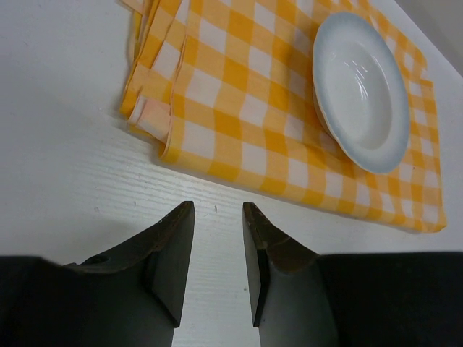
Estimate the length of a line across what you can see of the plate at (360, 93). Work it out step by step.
True size ≈ 17.8 cm
Edges: (353, 14), (368, 171)
Apparent size = √((368 − 353)² + (171 − 14)²) = 158 px
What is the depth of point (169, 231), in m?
0.101
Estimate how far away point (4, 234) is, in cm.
15.6
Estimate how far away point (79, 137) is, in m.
0.183
